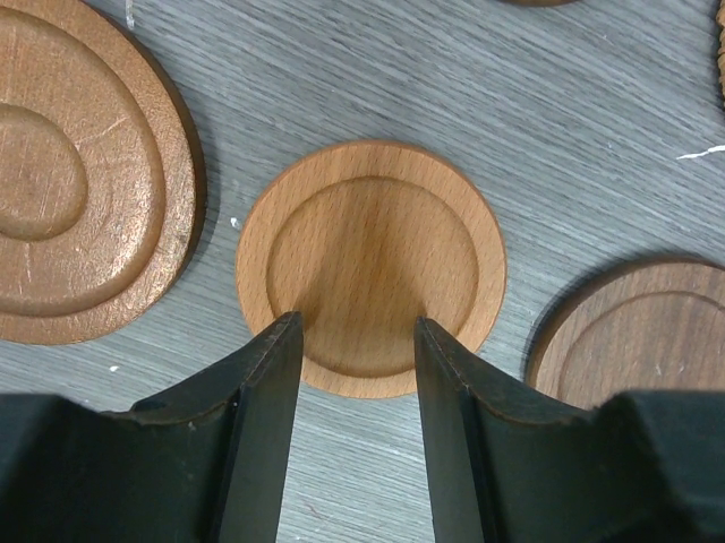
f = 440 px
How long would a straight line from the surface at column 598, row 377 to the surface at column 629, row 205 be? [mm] Somewhere around 62 millimetres.
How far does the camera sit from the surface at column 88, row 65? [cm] Its depth is about 12.3 centimetres.
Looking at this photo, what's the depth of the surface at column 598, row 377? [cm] About 16.1 centimetres.
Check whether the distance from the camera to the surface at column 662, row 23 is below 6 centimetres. No
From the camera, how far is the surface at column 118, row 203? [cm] Maybe 13.5 centimetres.
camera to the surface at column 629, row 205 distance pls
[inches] About 5.8 inches from the camera.
